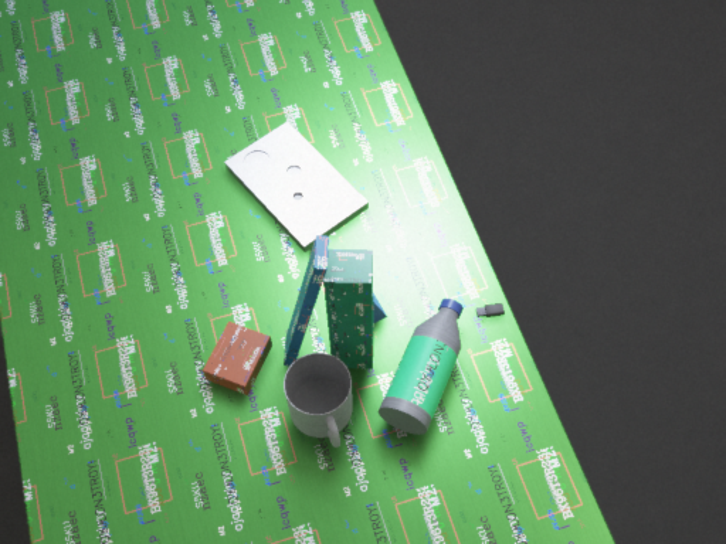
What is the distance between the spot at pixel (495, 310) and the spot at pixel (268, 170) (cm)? About 38.0 centimetres
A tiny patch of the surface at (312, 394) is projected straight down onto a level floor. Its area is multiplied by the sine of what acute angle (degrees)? About 90 degrees
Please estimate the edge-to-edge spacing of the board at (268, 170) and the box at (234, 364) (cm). About 14.4 centimetres
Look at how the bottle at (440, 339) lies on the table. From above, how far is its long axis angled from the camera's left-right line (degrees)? About 67 degrees
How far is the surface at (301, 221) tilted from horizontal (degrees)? About 0 degrees
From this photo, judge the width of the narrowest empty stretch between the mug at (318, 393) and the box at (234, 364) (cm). About 5.3 centimetres
